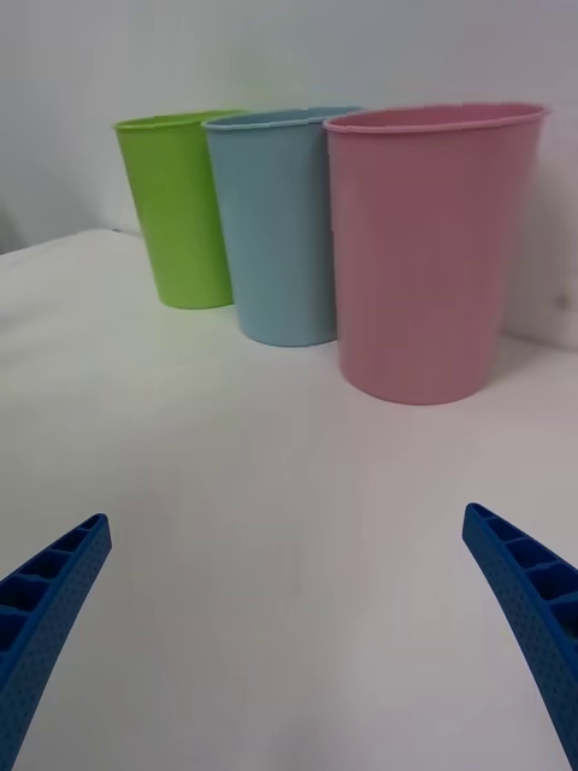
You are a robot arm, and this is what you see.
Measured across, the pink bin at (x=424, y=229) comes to 14.2 centimetres.
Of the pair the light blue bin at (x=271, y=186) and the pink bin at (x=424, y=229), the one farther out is the light blue bin.
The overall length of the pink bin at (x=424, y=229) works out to 26.4 centimetres.
